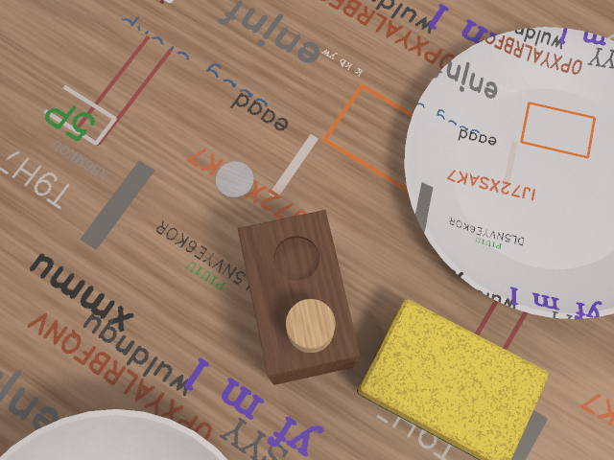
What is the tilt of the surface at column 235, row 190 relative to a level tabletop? Approx. 0°
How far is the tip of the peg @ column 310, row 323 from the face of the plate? Approx. 0.021 m
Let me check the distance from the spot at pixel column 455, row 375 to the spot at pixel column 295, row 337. Approx. 0.102 m
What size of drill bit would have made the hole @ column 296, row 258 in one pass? Approx. 0.024 m
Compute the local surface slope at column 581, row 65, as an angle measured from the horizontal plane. Approx. 32°
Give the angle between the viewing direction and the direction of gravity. Approx. 15°
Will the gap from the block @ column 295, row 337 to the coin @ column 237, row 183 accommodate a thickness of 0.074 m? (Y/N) N
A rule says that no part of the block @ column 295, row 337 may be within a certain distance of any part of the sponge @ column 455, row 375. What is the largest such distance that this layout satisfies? Approx. 0.008 m
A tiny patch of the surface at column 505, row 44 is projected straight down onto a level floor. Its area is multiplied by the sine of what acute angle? Approx. 51°
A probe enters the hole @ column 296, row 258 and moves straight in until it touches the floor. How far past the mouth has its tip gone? Approx. 0.004 m
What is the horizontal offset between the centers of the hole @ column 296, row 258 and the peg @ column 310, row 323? Approx. 0.039 m
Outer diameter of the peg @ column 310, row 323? Approx. 0.024 m
